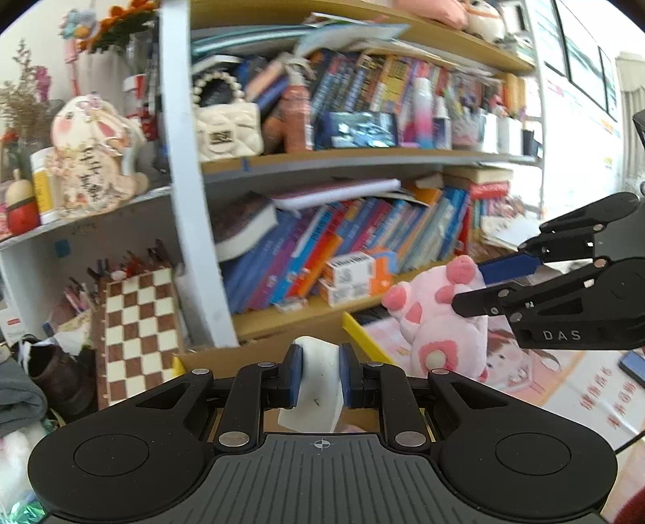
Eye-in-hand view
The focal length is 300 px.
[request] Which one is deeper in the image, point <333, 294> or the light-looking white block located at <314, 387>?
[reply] Point <333, 294>.
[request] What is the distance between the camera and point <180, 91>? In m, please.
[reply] 0.322 m.
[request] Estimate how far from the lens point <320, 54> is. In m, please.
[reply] 0.442 m.
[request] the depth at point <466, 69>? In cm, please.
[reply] 54.9 cm.
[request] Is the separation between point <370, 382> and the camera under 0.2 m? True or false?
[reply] True.
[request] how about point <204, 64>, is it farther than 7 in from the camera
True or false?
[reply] True.
